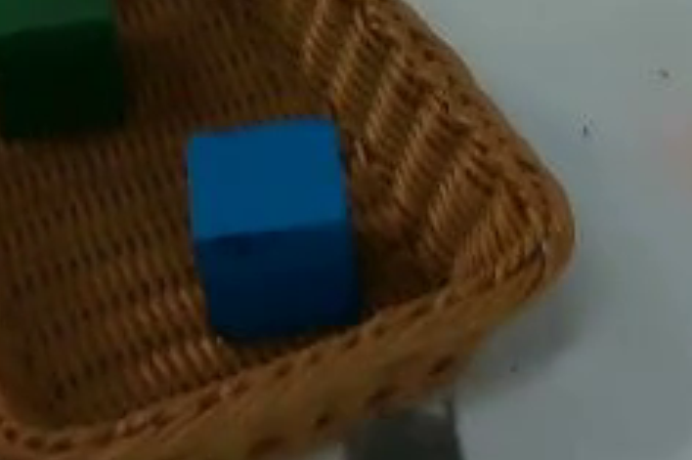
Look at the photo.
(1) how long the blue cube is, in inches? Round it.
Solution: I'd guess 3 inches.
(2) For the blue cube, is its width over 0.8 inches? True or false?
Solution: True
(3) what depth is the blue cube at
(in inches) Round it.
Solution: About 22 inches.
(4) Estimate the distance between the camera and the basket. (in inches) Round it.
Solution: Approximately 25 inches.
